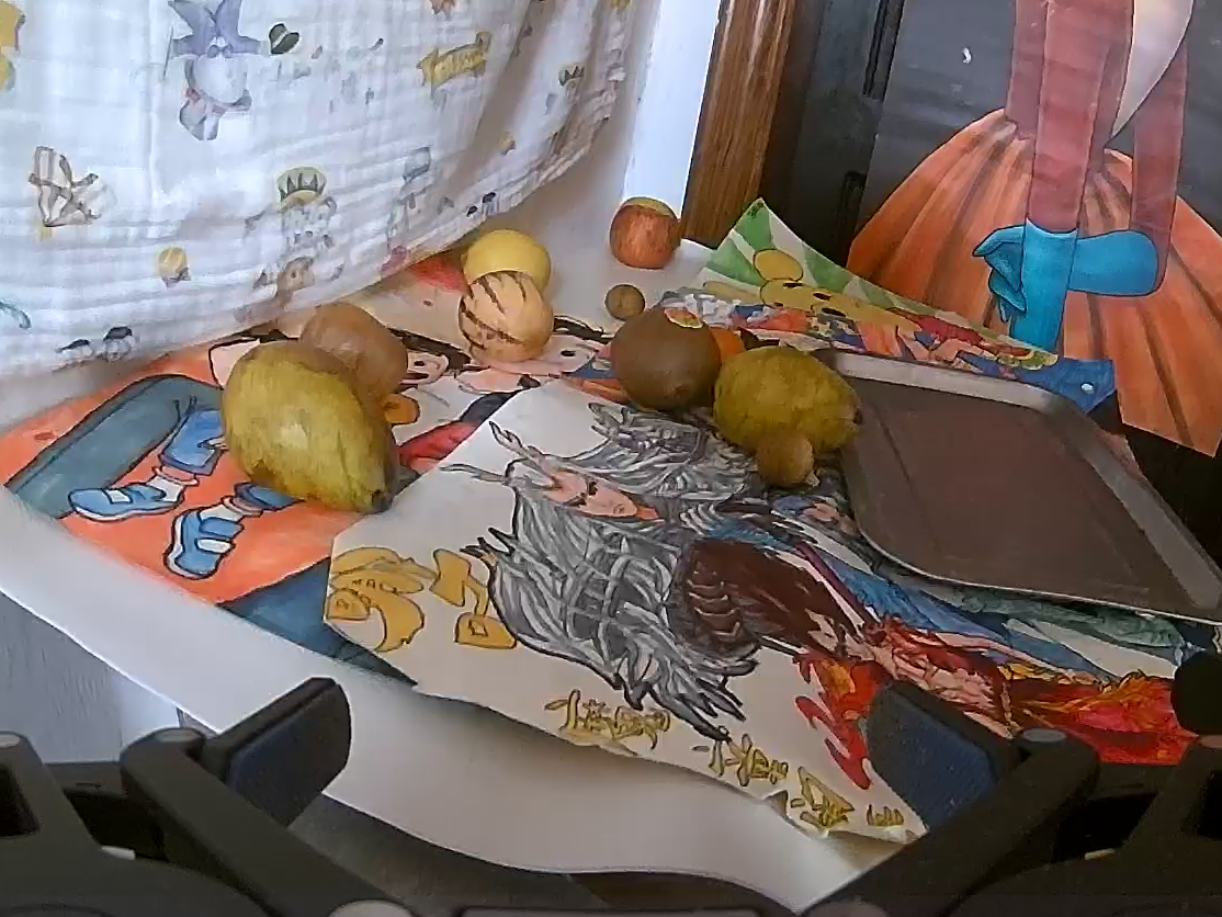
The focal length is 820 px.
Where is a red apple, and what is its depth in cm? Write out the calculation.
Location: (647, 230)
Endpoints: (611, 225), (678, 241)
Apparent size = √((678 - 611)² + (241 - 225)²) = 69 px
True size ≈ 6.4 cm
Depth = focal length × true size / apparent size = 820 × 6.4 / 69 = 76.1 cm
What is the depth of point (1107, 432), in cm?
50.5
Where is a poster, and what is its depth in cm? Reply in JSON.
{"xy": [1093, 156], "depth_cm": 82.8}
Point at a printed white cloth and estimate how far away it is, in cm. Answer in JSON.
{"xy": [111, 42], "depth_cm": 21.9}
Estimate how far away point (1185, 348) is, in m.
0.873
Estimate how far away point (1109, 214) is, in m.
0.849
